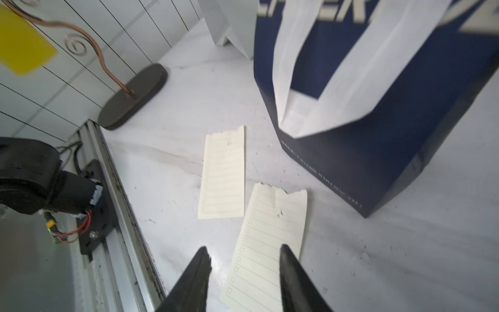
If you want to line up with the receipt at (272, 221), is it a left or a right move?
From what I can see, right.
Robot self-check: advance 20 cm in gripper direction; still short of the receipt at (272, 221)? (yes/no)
No.
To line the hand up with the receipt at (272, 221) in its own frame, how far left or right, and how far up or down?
You'd move 3.4 cm right and 6.8 cm down.
